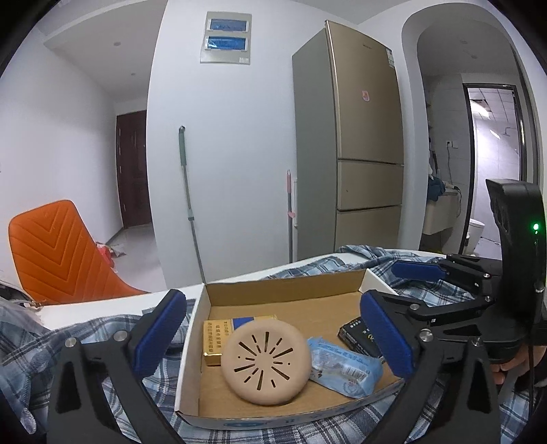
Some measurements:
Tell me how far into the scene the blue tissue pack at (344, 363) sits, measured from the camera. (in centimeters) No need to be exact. approximately 15 cm
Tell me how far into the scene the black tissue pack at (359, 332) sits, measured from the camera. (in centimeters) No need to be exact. approximately 20 cm
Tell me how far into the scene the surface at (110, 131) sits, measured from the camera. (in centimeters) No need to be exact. approximately 257 cm
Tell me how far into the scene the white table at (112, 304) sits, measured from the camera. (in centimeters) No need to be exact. approximately 26 cm
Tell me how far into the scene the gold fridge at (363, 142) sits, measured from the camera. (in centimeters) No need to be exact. approximately 92 cm
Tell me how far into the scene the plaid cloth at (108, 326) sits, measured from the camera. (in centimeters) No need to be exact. approximately 14 cm
